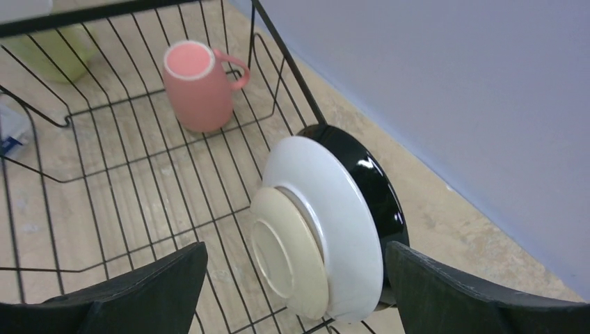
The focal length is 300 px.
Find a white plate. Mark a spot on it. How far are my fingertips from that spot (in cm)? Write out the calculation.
Where the fingertips would meet: pixel (295, 245), depth ≈ 14.6 cm
White plate: pixel (304, 170), depth ≈ 27.4 cm
Forward = object depth - fingertip depth = 27.4 - 14.6 = 12.8 cm
Right of the fingertips ≈ 0.6 cm
Down from the fingertips ≈ -3.7 cm
Distance = √(forward² + right² + down²) = √(12.8² + 0.6² + (-3.7)²) = 13.3 cm
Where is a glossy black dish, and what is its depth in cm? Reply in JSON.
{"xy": [345, 147], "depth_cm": 26.2}
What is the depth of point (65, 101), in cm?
43.9
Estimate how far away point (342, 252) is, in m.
0.24
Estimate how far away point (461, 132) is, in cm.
41.2
